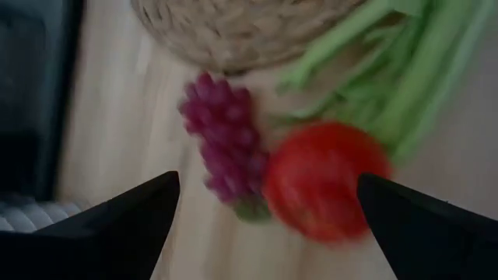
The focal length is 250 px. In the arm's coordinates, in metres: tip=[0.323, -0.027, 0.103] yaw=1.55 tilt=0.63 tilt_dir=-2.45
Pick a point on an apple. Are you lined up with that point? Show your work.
Apple: at (327, 180)
Spot straight below the gripper: (297, 183)
Gap right in the picture ≈ 0.016 m
Gap up in the picture ≈ 0.001 m
Picture right, in the arm's axes = (cos(yaw), sin(yaw)) = (cos(1.55), sin(1.55)) = (0.021, 1.000)
Picture up, in the arm's axes = (-sin(yaw), cos(yaw)) = (-1.000, 0.021)
Move = gap right · picture right + gap up · picture up = 0.016 · (0.021, 1.000) + 0.001 · (-1.000, 0.021) = (-0.001, 0.016) m
Target = tip + move = (0.323, -0.027) + (-0.001, 0.016) = (0.322, -0.011) m
Distance to move = √((-0.001)² + 0.016²) = 0.016 m
Lined up (within 0.02 m)? 0.016 < 0.02, so yes
